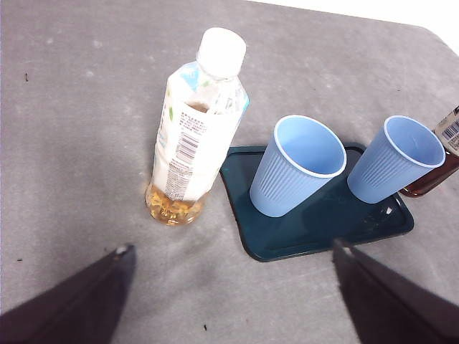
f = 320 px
To tow the tray near <315, 228> further from the centre of the photo, which side of it should the rope be tied to, right or left?
A. left
B. right
Answer: B.
For the slowest grab of the tray near <315, 228>, should the gripper parked at the left or right edge of the picture be used?
A. right
B. left
Answer: B.
